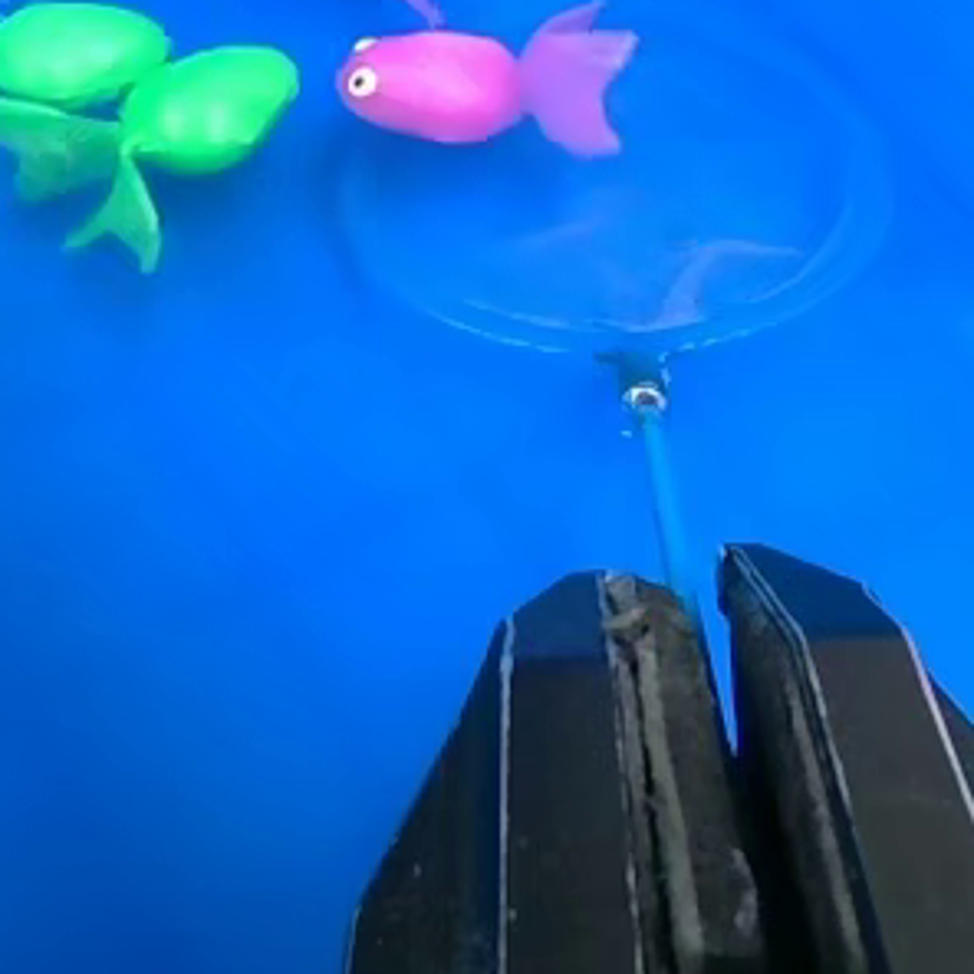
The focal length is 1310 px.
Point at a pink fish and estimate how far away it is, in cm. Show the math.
Position in the image: (445, 87)
Opposite edges: (351, 59), (610, 81)
Size in the image = √((610 - 351)² + (81 - 59)²) = 260 px
Physical size ≈ 3.6 cm
Distance = focal length · physical size / size in the image = 1310 · 3.6 / 260 = 18.1 cm
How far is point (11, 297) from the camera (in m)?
0.17
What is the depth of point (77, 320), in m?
0.16
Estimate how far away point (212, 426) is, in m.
0.16
